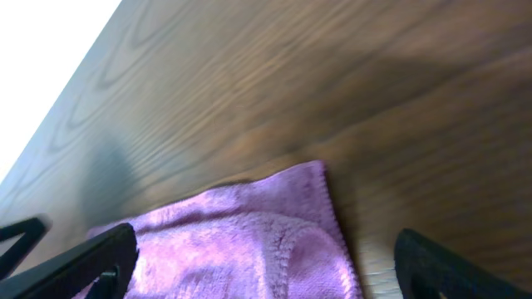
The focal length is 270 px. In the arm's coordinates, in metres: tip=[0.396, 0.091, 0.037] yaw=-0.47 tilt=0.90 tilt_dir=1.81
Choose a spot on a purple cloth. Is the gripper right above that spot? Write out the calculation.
Purple cloth: at (243, 242)
Spot straight below the gripper: (322, 236)
Gap right in the picture ≈ -0.051 m
Gap up in the picture ≈ -0.007 m
Picture right, in the arm's axes = (cos(yaw), sin(yaw)) = (cos(-0.47), sin(-0.47)) = (0.892, -0.453)
Picture up, in the arm's axes = (-sin(yaw), cos(yaw)) = (0.453, 0.892)
Move = gap right × picture right + gap up × picture up = -0.051 × (0.892, -0.453) + (-0.007) × (0.453, 0.892) = (-0.049, 0.017) m
Goal = tip + move = (0.396, 0.091) + (-0.049, 0.017) = (0.347, 0.108) m
Length of the move = √((-0.049)² + 0.017²) = 0.052 m
Lined up (within 0.02 m)? 0.052 ≥ 0.02, so no
